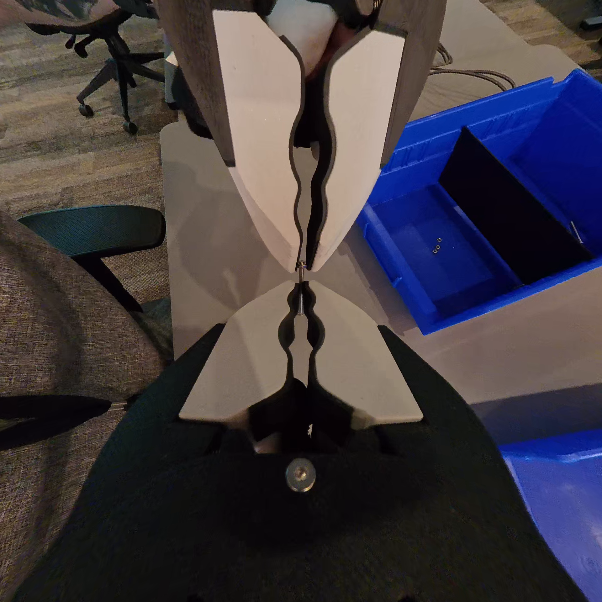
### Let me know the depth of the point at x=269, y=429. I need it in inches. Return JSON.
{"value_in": 2.9}

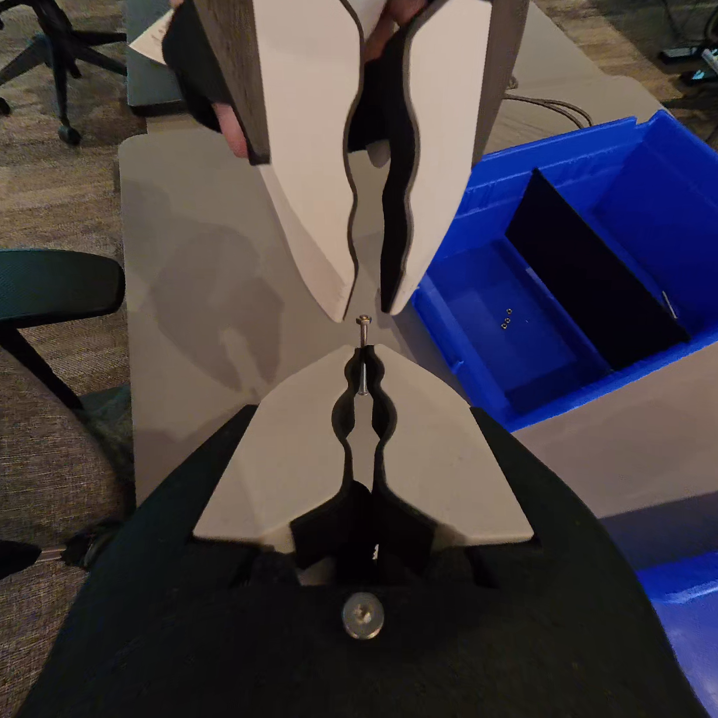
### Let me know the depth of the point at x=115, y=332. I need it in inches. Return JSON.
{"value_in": 44.6}

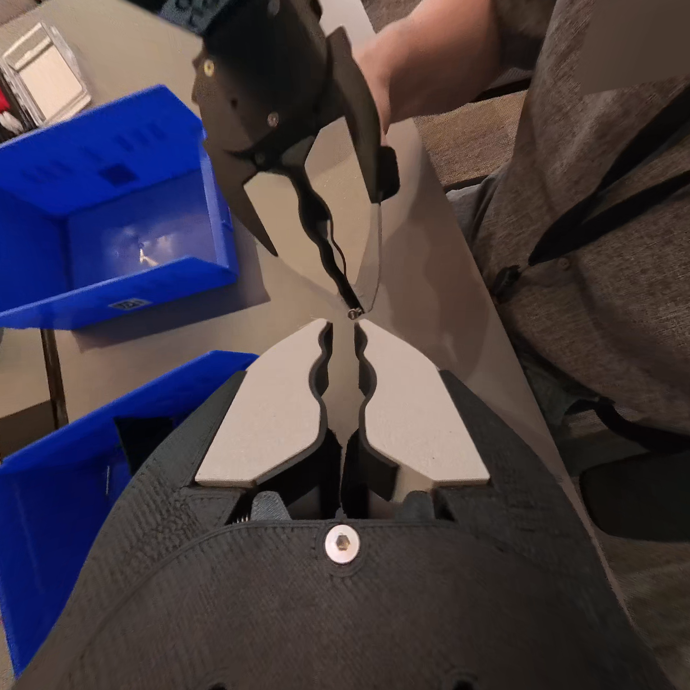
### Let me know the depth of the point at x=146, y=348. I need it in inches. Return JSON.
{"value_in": 15.6}

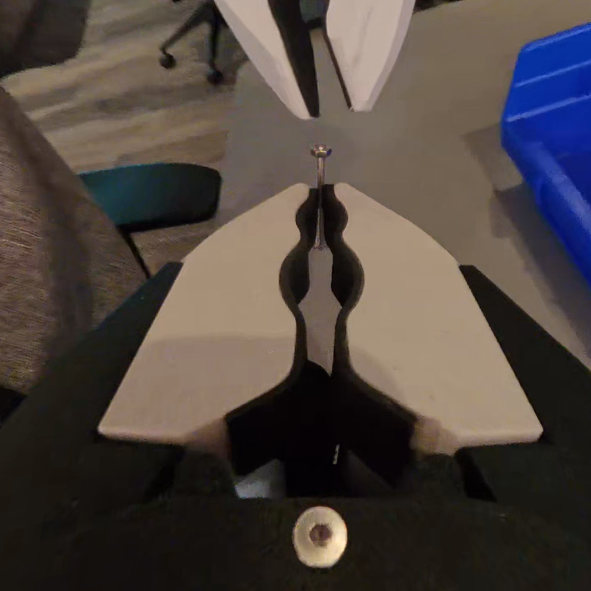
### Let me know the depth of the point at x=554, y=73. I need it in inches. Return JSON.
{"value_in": 10.9}

